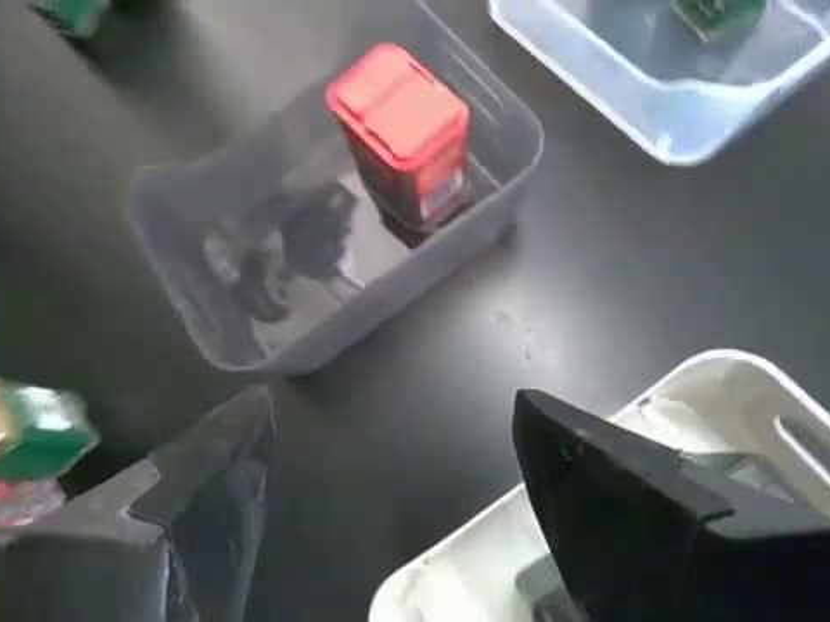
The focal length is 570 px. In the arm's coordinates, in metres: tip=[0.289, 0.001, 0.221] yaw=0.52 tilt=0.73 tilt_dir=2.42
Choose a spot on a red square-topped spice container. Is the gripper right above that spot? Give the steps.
Red square-topped spice container: pixel (400, 113)
Spot straight below the gripper: (473, 472)
Offset right in the image ≈ -0.020 m
Offset up in the image ≈ 0.179 m
Image right, in the arm's axes = (cos(yaw), sin(yaw)) = (cos(0.52), sin(0.52)) = (0.868, 0.497)
Image up, in the arm's axes = (-sin(yaw), cos(yaw)) = (-0.497, 0.868)
Move = offset right * image right + offset up * image up = -0.020 * (0.868, 0.497) + 0.179 * (-0.497, 0.868) = (-0.106, 0.145) m
Goal = tip + move = (0.289, 0.001) + (-0.106, 0.145) = (0.183, 0.146) m
Length of the move = sqrt((-0.106)^2 + 0.145^2) = 0.180 m
Lined up (within 0.02 m)? 0.180 >= 0.02, so no
